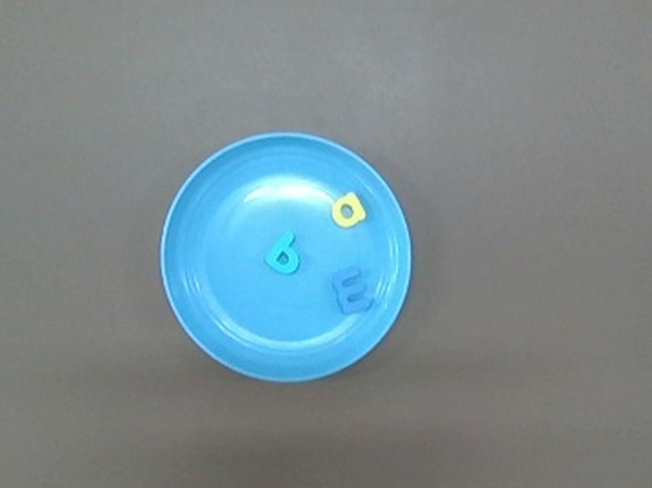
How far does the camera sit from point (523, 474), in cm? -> It's 60 cm away.
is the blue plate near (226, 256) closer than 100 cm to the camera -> yes
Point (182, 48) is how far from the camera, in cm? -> 57 cm, roughly.
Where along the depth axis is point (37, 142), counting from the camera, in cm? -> About 58 cm from the camera.
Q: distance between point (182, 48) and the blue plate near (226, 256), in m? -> About 0.17 m, straight-line.
